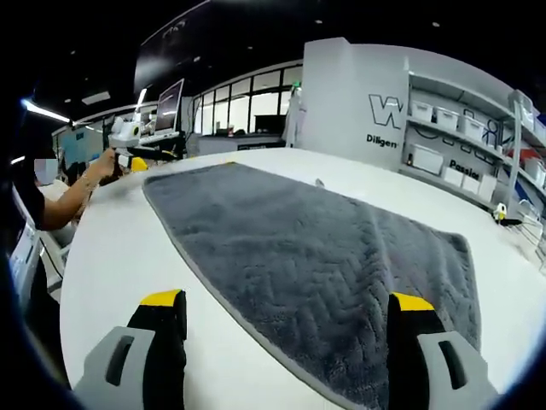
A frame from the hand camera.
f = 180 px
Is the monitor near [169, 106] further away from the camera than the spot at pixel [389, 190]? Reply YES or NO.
YES
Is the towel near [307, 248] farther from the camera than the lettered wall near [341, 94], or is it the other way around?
The lettered wall lies farther out.
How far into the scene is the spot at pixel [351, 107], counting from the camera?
The spot at pixel [351, 107] sits about 2.23 metres away.
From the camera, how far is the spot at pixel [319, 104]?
It's 2.46 metres away.
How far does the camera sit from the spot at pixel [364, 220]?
0.28 metres.
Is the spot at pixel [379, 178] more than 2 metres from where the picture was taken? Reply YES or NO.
NO
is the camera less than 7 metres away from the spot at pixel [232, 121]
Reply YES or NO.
YES
